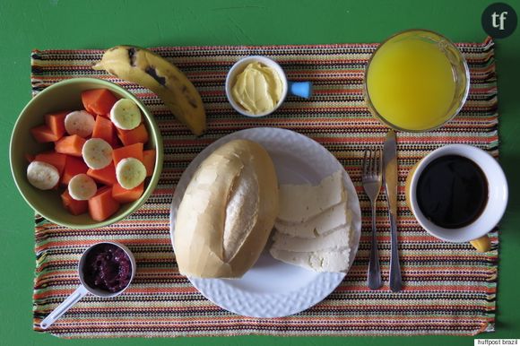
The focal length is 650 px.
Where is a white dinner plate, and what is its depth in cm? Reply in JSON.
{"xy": [267, 271], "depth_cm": 67.6}
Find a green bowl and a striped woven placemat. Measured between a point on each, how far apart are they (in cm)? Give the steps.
Green bowl: at (30, 146), depth ≈ 63.6 cm
Striped woven placemat: at (325, 121), depth ≈ 68.5 cm
Offset in the image plane ≈ 29.3 cm
Depth offset = 68.5 − 63.6 = 4.9 cm
Total distance = √(offset in the image plane² + depth offset²) = √(29.3² + 4.9²) = 29.7 cm
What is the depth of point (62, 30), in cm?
69.3
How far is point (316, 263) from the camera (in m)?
0.66
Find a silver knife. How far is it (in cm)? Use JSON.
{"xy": [392, 205], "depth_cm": 67.5}
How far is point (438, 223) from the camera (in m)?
0.64
